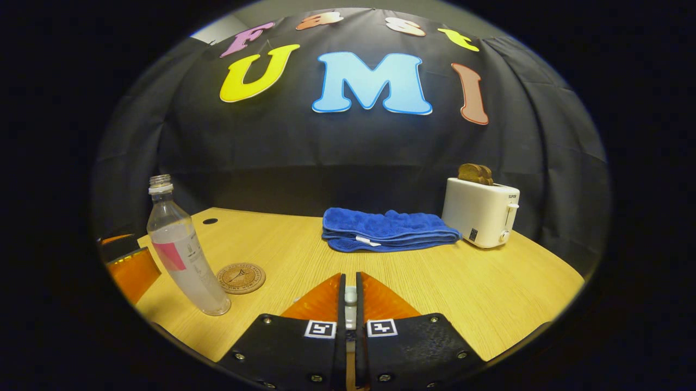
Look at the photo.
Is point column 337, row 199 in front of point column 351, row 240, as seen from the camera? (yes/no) no
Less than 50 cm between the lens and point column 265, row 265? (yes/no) yes
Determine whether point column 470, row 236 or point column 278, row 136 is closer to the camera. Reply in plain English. Point column 470, row 236 is closer.
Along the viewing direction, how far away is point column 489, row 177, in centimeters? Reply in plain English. It's roughly 35.5 cm from the lens.
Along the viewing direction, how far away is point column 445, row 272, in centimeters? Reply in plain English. I'd estimate 25.8 cm.
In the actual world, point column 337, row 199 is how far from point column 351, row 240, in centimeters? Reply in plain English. About 21.8 cm, straight-line.
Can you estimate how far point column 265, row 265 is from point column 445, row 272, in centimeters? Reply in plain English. The distance is about 33.4 cm.
